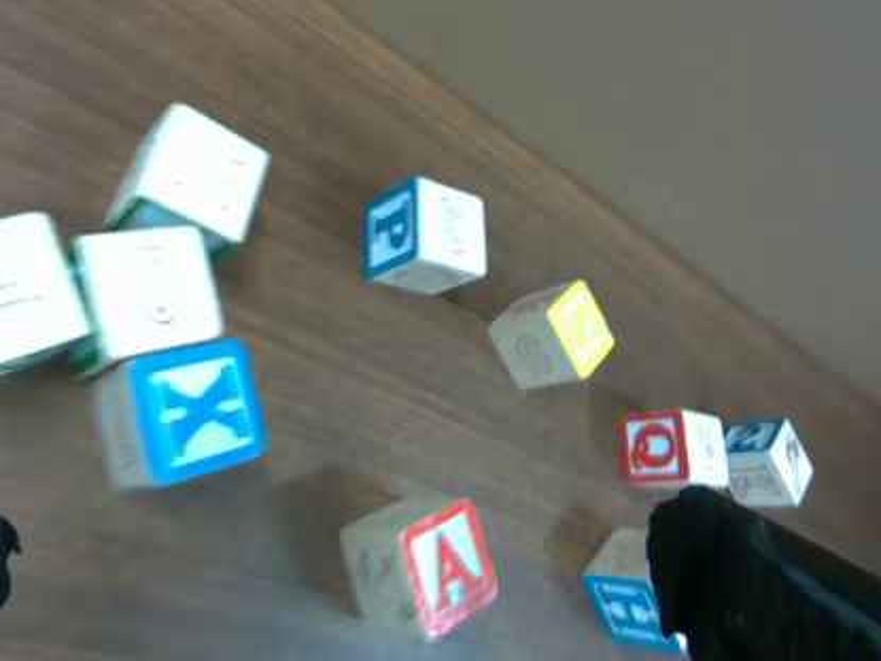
If the red-faced cube at (671, 438) and the blue-lettered cube at (177, 398) swapped places, on which side of the red-faced cube at (671, 438) would the blue-lettered cube at (177, 398) then be in the image, right or left?

Right.

When the red-faced cube at (671, 438) and the green-faced cube at (196, 173) are slid together sideways, which edge of the red-faced cube at (671, 438) makes contact, left or right?

Left.

Suppose a radar at the camera lens pinged once. Would the echo off the red-faced cube at (671, 438) arrive before the echo off the blue-lettered cube at (177, 398)?

No.

If you swept your eyes up from the bottom edge of the picture, which of the red-faced cube at (671, 438) or the green-faced cube at (196, 173) would you come to first?

The red-faced cube.

If this were one lens of a stereo pair, which would show the smaller disparity between left and right images: the green-faced cube at (196, 173) or the red-faced cube at (671, 438)?

The red-faced cube.

